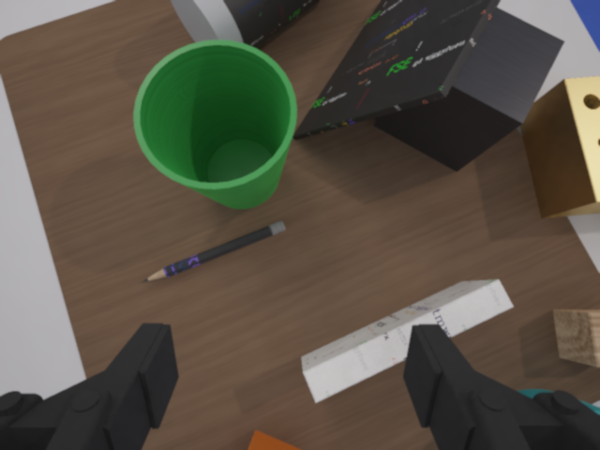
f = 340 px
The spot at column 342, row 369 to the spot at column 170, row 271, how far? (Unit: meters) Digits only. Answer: 0.128
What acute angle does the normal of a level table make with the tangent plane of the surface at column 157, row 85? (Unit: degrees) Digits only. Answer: 8
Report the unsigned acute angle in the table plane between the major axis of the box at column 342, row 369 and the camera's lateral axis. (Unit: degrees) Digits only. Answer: 24
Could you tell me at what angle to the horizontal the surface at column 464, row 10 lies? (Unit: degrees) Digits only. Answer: 60
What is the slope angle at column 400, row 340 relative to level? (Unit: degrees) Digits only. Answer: 0
